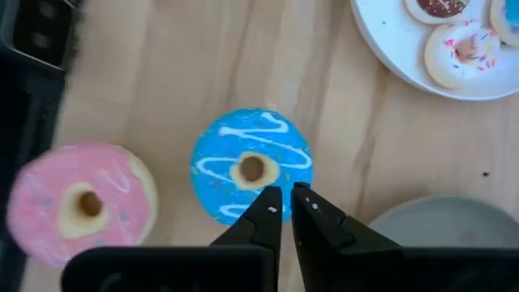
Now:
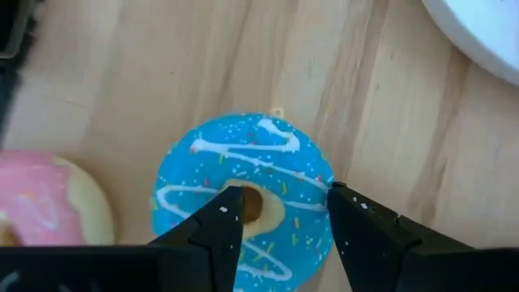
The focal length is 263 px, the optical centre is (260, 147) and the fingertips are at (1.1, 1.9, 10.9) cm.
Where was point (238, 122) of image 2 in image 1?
[249, 115]
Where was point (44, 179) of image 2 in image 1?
[113, 159]
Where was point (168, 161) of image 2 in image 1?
[203, 142]
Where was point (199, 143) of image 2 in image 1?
[225, 129]
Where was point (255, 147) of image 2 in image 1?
[260, 130]
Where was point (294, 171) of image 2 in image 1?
[285, 144]
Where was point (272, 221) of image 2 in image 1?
[272, 177]
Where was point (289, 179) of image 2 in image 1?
[282, 150]
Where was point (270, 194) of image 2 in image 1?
[270, 160]
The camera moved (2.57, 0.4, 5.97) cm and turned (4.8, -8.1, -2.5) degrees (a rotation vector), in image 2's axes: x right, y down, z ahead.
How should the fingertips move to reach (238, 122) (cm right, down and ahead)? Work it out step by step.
In image 1: (249, 115)
Lens distortion: small
With the camera's turn undone = (249, 115) rotated by (-4.8, 8.1, 2.5) degrees = (287, 137)
Disparity in x = 287 - 238 = 49 px
Pixels from centre = 287 - 260 = 27 px
Depth = (focal length * move right - pixels from centre * move ahead) / disparity = (263 * 2.57 - 27 * 5.97) / 49 = (675.91 - 161.19) / 49 = 514.72 / 49 = 10.5 cm
Right of the camera = (x - centre x) * depth / focal length = (238 - 260) * 10.5 / 263 = -0.9 cm
Down from the camera = (y - centre y) * depth / focal length = (122 - 147) * 10.5 / 263 = -1.0 cm
Offset = (right, down, depth) - fingertips = (-0.9, -1.0, 10.5) - (1.1, 1.9, 10.9) = (-2.0, -2.9, -0.4) cm
Would closing now pinch that exact spot? no
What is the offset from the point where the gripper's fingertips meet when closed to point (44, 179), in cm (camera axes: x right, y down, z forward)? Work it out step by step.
In image 1: (113, 159)
Lens distortion: small
With the camera's turn undone = (113, 159) rotated by (-4.8, 8.1, 2.5) degrees = (157, 174)
Disparity in x = 157 - 44 = 113 px
Pixels from centre = 157 - 260 = -103 px
Depth = (focal length * move right - pixels from centre * move ahead) / disparity = (263 * 2.57 - (-103) * 5.97) / 113 = (675.91 - (-614.91)) / 113 = 1290.82 / 113 = 11.4 cm
Right of the camera = (x - centre x) * depth / focal length = (44 - 260) * 11.4 / 263 = -9.4 cm
Down from the camera = (y - centre y) * depth / focal length = (179 - 147) * 11.4 / 263 = 1.4 cm
Offset = (right, down, depth) - fingertips = (-9.4, 1.4, 11.4) - (1.1, 1.9, 10.9) = (-10.5, -0.5, 0.5) cm
Would closing now pinch that exact spot? no
